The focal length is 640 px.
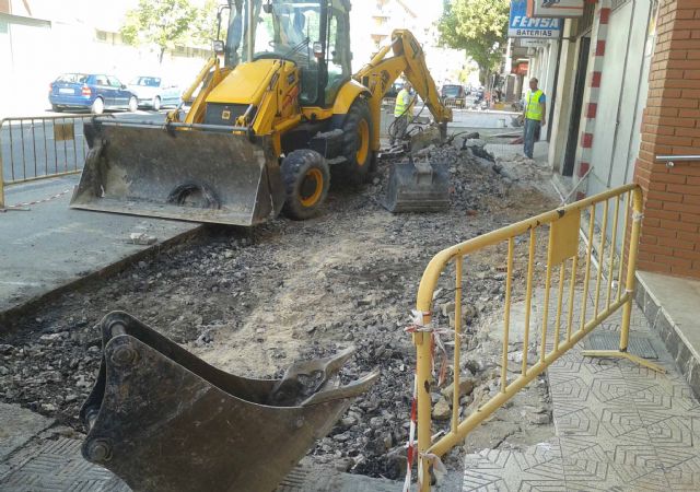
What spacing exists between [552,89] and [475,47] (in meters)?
35.3

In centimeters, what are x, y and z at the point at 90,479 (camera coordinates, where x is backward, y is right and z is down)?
(-299, -121, 108)

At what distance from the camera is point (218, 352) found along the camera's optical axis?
4930mm

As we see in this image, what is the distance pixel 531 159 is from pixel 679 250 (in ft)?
37.0

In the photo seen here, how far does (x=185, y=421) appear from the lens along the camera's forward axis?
2.50 metres

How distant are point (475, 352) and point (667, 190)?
2057 millimetres

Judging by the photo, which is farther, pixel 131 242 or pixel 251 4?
pixel 251 4

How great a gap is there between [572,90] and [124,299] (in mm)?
10790

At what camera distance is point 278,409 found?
107 inches

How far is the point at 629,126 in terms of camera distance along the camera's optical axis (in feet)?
23.8

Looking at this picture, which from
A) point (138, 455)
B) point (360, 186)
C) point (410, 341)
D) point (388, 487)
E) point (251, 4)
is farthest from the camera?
point (360, 186)

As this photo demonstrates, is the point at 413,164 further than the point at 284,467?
Yes

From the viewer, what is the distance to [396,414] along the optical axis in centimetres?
388

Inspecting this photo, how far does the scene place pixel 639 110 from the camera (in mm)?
6879

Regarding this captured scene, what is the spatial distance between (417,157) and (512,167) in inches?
118

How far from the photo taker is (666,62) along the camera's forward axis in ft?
16.4

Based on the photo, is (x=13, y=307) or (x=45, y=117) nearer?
(x=13, y=307)

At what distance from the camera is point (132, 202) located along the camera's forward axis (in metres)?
8.05

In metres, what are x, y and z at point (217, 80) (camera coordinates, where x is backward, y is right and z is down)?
(-8.92, -1.84, -2.29)

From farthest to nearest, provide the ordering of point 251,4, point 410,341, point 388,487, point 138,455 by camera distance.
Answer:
1. point 251,4
2. point 410,341
3. point 388,487
4. point 138,455

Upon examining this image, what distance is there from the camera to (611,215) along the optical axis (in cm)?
721

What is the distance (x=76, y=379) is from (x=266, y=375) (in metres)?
1.28

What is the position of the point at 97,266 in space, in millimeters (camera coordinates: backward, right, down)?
(-6195, -2424, 195)
